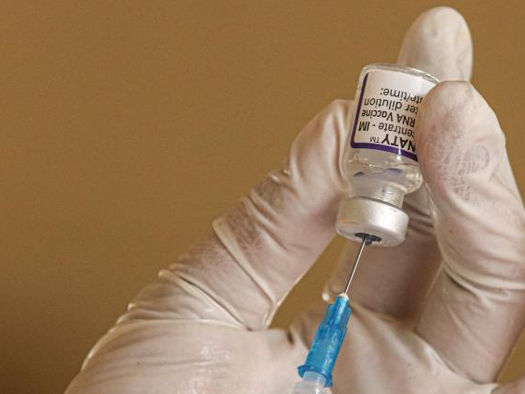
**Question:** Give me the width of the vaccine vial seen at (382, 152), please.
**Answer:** Around 1.4 centimetres across.

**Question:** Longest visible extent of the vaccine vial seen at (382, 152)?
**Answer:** Best guess, 3.5 centimetres.

